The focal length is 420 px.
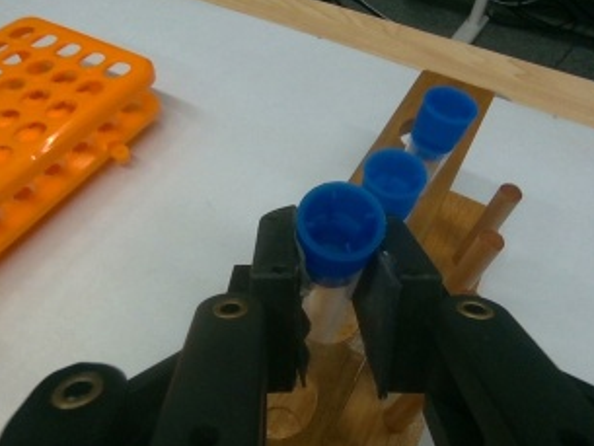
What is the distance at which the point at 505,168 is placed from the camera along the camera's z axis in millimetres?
286

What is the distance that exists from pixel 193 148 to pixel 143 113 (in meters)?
0.040

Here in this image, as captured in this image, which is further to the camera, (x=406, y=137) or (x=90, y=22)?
(x=90, y=22)

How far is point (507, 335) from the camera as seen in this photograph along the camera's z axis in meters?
0.065

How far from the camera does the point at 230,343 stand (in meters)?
0.063

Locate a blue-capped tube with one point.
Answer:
(339, 244)

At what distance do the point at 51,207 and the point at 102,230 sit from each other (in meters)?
0.030

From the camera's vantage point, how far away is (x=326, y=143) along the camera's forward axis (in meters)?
0.296

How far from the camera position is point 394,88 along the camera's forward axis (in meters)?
0.334

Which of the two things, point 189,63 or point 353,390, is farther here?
point 189,63

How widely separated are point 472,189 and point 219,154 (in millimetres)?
168

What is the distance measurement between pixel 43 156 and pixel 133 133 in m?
0.065

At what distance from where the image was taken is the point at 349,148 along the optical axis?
0.961 feet

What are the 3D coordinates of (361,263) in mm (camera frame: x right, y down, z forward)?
(13, 8, 85)

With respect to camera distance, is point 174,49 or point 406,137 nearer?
point 406,137

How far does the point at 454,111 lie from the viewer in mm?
126

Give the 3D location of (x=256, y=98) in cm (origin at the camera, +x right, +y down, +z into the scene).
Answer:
(-3.2, -9.6, 32.4)

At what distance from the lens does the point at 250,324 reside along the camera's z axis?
67 mm
